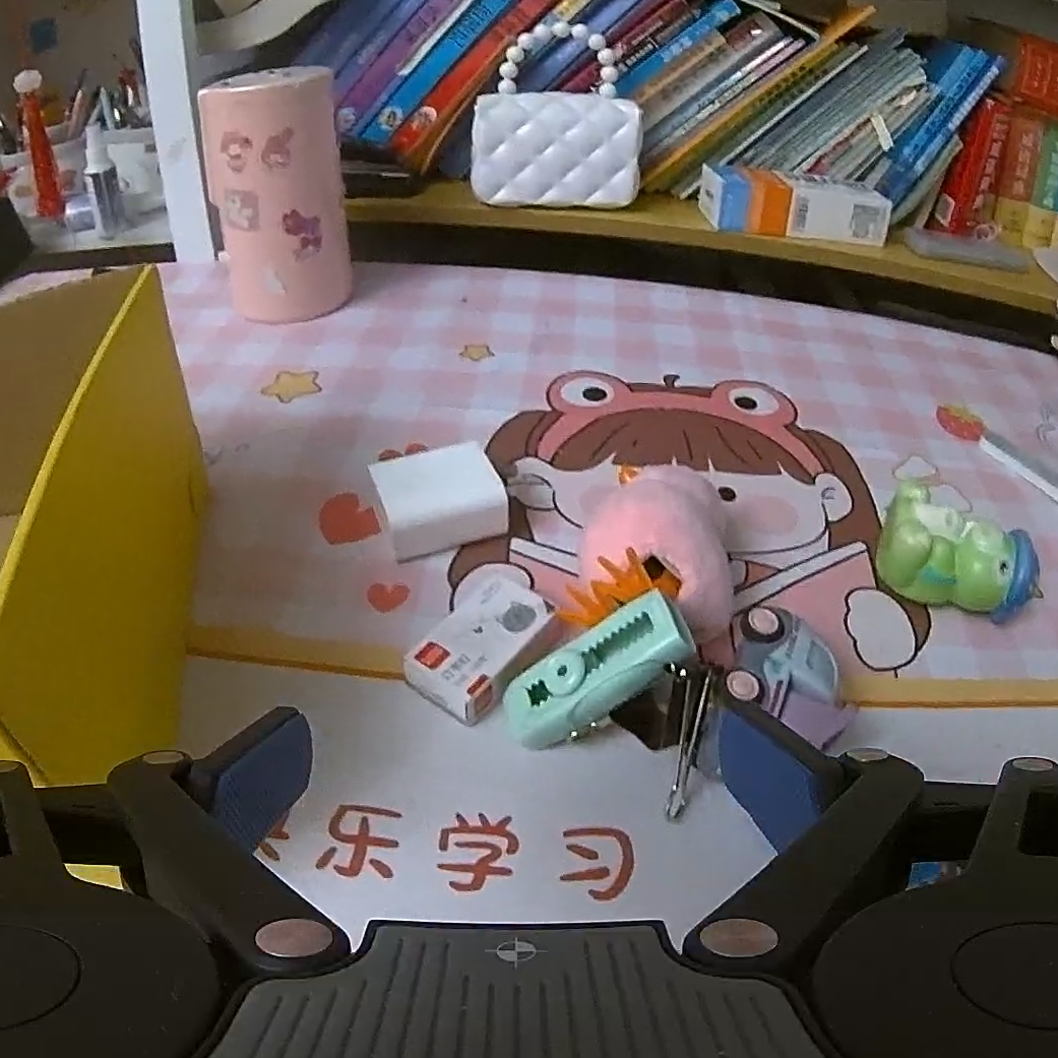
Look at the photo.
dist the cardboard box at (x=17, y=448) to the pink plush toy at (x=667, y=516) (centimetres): 30.1
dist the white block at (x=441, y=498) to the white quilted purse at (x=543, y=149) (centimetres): 33.4
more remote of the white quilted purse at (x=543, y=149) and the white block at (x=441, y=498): white quilted purse
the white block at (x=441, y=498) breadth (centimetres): 5.2
